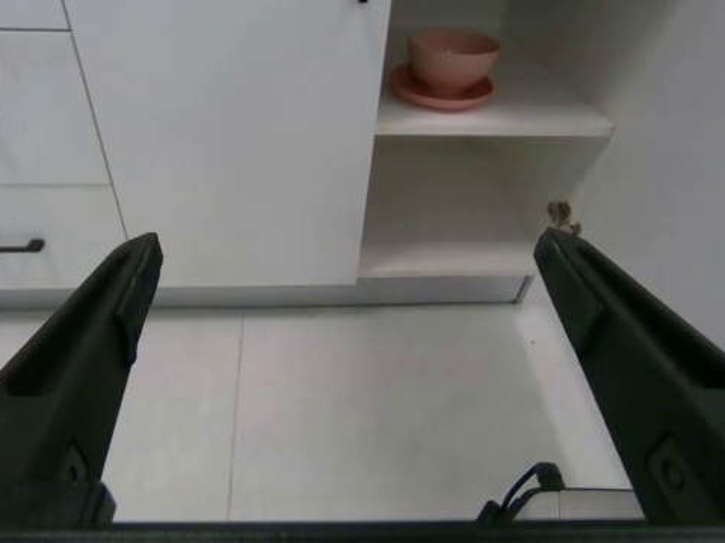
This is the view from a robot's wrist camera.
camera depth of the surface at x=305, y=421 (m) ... 0.805
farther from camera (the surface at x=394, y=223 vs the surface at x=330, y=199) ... surface at x=394, y=223
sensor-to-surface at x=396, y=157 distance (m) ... 1.166
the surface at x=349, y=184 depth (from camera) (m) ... 0.783
